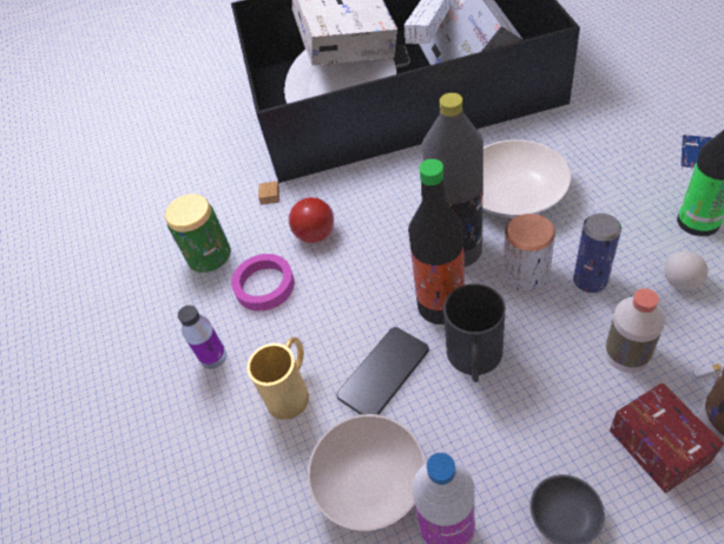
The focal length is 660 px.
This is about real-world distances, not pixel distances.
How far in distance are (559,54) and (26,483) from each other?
114.3 cm

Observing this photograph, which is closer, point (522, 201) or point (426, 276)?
point (426, 276)

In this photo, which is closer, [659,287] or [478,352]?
[478,352]

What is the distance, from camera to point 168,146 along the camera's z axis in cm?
141.2

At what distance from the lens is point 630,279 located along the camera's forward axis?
3.439 feet

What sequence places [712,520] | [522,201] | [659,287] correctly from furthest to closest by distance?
[522,201] → [659,287] → [712,520]

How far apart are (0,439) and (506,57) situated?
106.1cm

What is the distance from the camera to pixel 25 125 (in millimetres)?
1532

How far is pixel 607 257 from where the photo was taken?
0.971 metres

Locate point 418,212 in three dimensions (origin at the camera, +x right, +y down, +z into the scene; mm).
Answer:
(76, -79, 893)

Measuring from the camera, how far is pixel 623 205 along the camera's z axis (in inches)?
44.96

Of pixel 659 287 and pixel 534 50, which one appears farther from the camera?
pixel 534 50

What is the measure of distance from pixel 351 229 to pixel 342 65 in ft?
1.275

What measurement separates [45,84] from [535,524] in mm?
1500

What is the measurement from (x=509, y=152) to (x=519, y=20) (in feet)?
1.325

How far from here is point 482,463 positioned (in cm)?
89.8

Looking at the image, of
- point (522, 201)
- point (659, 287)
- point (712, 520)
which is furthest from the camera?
point (522, 201)

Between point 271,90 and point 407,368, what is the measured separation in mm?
784

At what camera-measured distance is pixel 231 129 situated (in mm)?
1419

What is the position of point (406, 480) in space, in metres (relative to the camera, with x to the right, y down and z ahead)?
(0.059, 0.280, 0.887)

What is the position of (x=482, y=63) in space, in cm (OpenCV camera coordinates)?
(21.8, -37.7, 119.7)

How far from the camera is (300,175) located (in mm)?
1292

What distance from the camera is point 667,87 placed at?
1.312 metres
